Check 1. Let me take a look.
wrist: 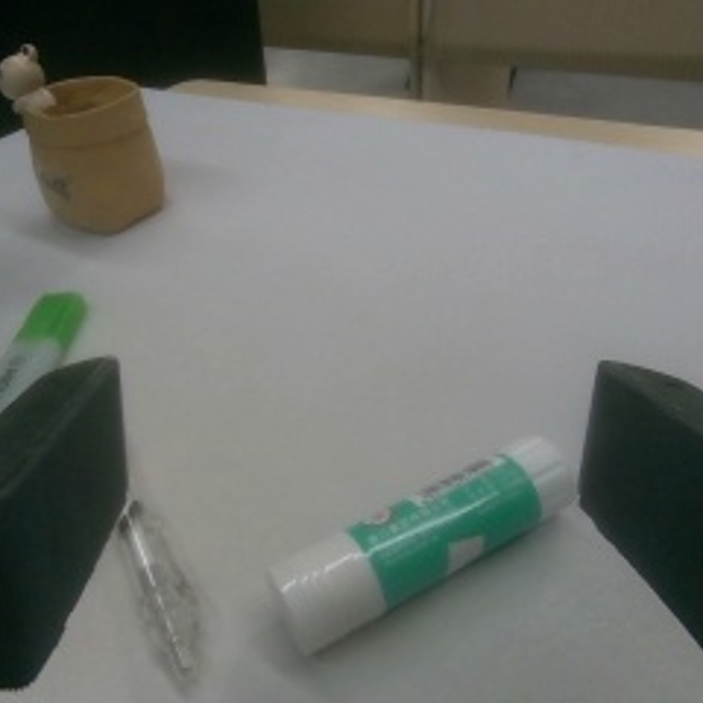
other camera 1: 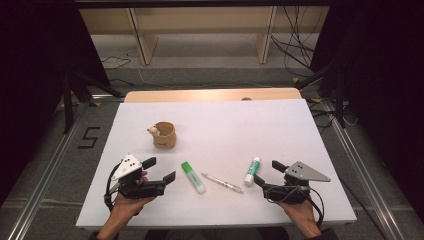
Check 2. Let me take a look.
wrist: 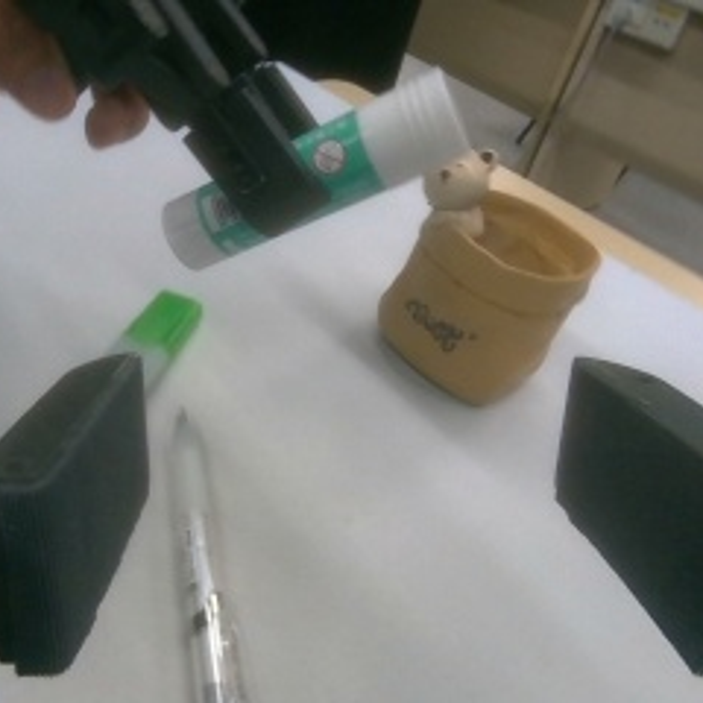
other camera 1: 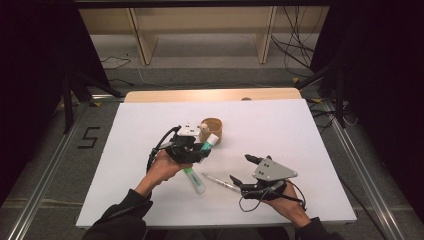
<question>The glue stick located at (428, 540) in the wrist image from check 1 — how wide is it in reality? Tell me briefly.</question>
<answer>Looks like 2.4 centimetres.</answer>
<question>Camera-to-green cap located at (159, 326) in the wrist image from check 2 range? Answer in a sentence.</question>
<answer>That's 28.8 centimetres.</answer>
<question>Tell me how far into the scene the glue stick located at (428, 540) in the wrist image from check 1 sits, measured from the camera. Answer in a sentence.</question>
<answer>The camera is 17.9 centimetres from the glue stick located at (428, 540) in the wrist image from check 1.</answer>
